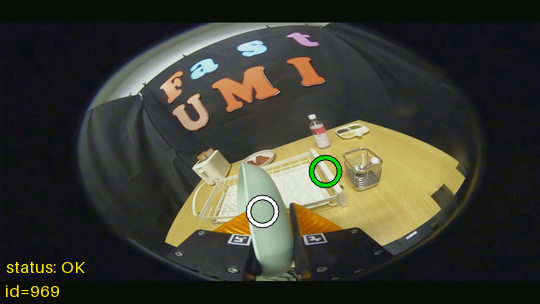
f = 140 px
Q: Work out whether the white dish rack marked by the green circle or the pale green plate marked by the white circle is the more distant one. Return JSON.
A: {"estimate": "white dish rack"}
